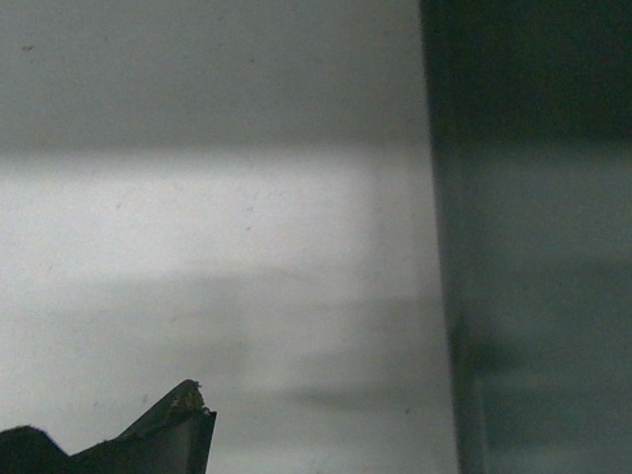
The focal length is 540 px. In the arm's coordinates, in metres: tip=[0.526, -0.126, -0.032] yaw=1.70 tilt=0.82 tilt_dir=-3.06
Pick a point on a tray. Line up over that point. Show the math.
Tray: at (456, 342)
Spot straight below the gripper: (403, 406)
Gap right in the picture ≈ 0.014 m
Gap up in the picture ≈ 0.016 m
Picture right, in the arm's axes = (cos(yaw), sin(yaw)) = (cos(1.70), sin(1.70)) = (-0.129, 0.992)
Picture up, in the arm's axes = (-sin(yaw), cos(yaw)) = (-0.992, -0.129)
Move = gap right × picture right + gap up × picture up = 0.014 × (-0.129, 0.992) + 0.016 × (-0.992, -0.129) = (-0.018, 0.012) m
Goal = tip + move = (0.526, -0.126) + (-0.018, 0.012) = (0.508, -0.114) m
Length of the move = √((-0.018)² + 0.012²) = 0.022 m
Lined up before the move (within 0.02 m)? 0.022 ≥ 0.02, so no
